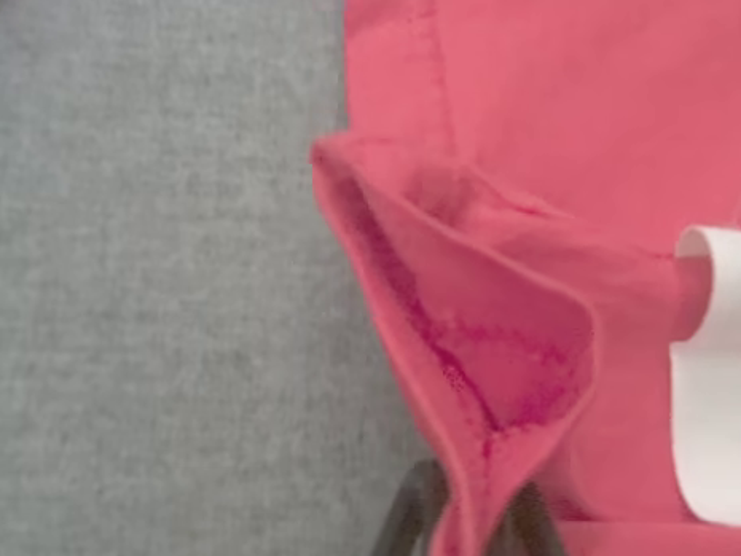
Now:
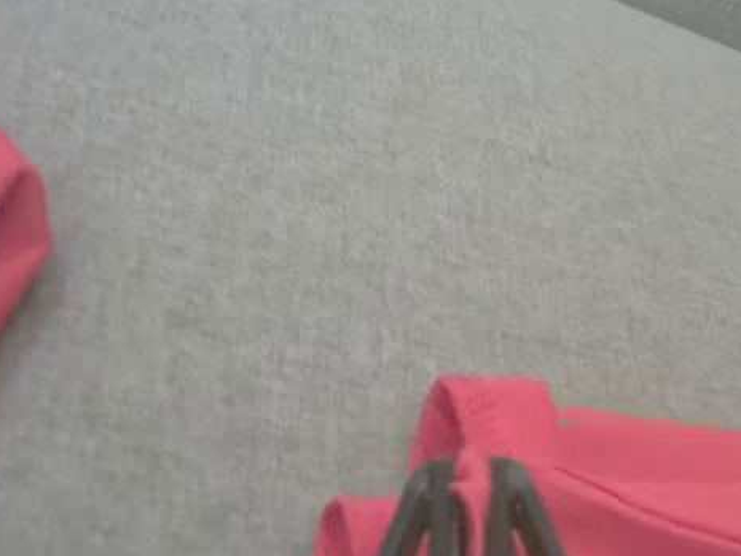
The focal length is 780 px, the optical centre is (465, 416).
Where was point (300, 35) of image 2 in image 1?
out of view
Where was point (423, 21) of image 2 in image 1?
out of view
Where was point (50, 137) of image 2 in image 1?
out of view
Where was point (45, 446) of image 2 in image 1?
out of view
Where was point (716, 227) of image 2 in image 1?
out of view
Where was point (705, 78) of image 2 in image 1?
out of view
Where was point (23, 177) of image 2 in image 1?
out of view
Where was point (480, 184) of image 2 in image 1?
out of view
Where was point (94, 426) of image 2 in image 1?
out of view
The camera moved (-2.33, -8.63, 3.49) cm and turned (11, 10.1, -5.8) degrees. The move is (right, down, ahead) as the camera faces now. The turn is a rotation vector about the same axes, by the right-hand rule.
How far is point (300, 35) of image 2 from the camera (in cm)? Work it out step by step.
In image 1: out of view, so can't triangulate
Depth by eye ≈ 19.7 cm
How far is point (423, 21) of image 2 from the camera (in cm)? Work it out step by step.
In image 1: out of view, so can't triangulate
Depth by eye ≈ 22.6 cm
